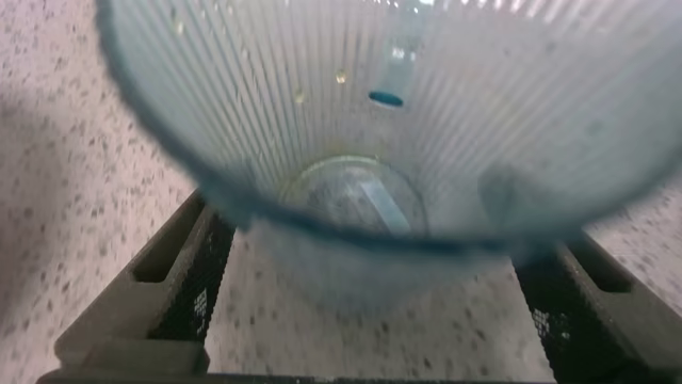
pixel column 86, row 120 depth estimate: 0.164 m
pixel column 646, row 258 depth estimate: 0.147 m
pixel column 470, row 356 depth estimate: 0.128 m
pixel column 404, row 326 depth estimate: 0.131 m
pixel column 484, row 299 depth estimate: 0.137 m
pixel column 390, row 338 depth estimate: 0.129 m
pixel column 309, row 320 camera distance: 0.131 m
